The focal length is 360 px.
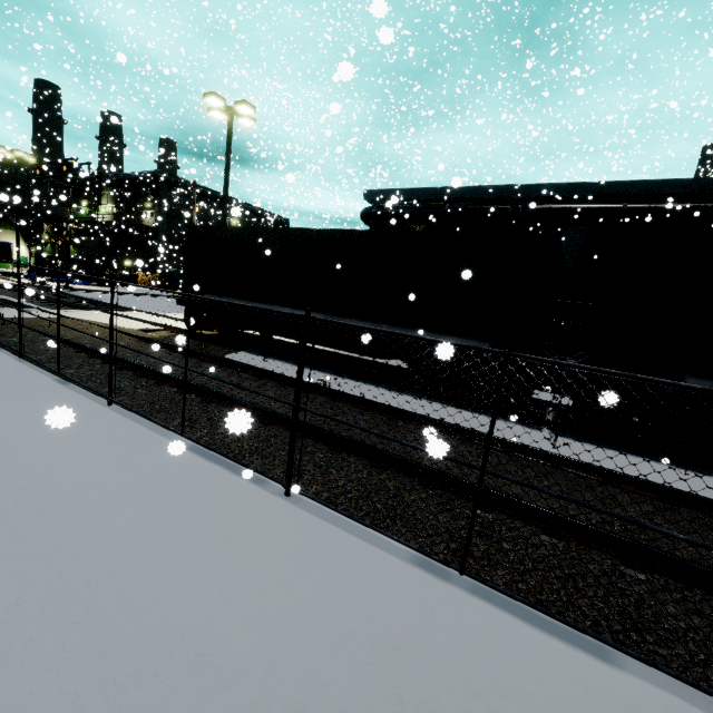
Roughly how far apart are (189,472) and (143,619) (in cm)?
209

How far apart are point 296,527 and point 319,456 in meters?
1.43

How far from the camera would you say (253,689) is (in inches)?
85.8

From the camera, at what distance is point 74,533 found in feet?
10.6

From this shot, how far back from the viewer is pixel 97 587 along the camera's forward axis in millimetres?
2719

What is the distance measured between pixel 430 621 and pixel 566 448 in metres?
5.31

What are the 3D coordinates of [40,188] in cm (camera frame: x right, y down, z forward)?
(-2403, -1276, 2712)

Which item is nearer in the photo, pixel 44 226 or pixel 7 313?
pixel 7 313

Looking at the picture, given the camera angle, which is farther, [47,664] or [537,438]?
[537,438]

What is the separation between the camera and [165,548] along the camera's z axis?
3182 millimetres

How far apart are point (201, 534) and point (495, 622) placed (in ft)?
8.91

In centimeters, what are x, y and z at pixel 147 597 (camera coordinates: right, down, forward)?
(-157, 182, 269)

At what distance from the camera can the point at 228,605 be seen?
2709mm

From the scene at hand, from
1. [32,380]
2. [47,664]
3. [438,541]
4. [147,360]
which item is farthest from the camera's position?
[147,360]

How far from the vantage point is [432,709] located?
7.32 ft

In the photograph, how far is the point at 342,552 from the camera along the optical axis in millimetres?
3447

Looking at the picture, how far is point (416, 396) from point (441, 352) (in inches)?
271

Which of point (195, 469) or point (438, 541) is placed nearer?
point (438, 541)

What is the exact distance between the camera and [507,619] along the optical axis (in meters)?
2.92

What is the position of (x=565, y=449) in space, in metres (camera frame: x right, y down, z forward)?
(3.99, 1.78, 6.80)

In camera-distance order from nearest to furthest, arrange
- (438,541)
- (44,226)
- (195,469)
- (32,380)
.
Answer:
(438,541)
(195,469)
(32,380)
(44,226)

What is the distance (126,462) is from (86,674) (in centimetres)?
270

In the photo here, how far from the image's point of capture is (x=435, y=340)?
3201 millimetres
